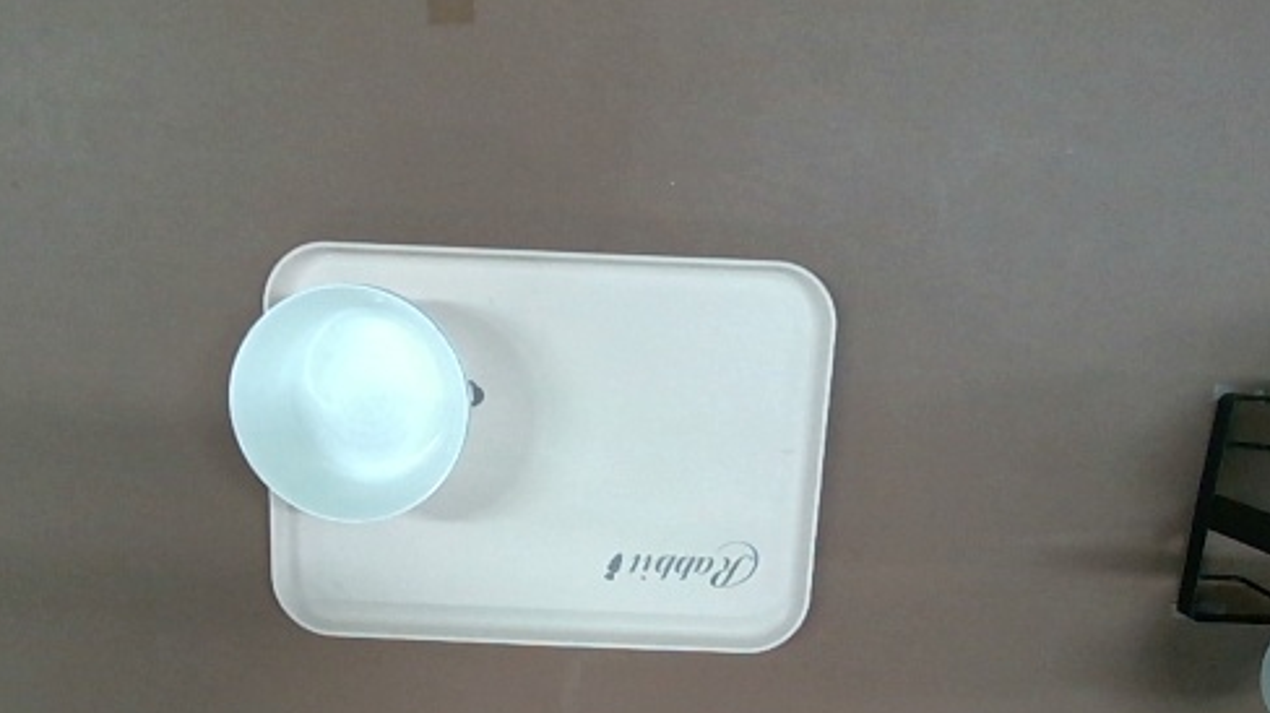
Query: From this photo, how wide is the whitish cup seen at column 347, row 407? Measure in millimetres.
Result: A gripper closing on the whitish cup seen at column 347, row 407 needs an opening of about 117 millimetres.
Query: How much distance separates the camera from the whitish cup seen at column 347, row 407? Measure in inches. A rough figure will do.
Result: From where the picture was taken, the whitish cup seen at column 347, row 407 is about 21 inches away.
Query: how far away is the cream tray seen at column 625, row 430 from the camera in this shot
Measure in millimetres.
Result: The camera sees the cream tray seen at column 625, row 430 at a depth of 561 millimetres.
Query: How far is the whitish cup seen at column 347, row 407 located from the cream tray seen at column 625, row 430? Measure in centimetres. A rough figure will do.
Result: The direct distance between the whitish cup seen at column 347, row 407 and the cream tray seen at column 625, row 430 works out to 15 centimetres.
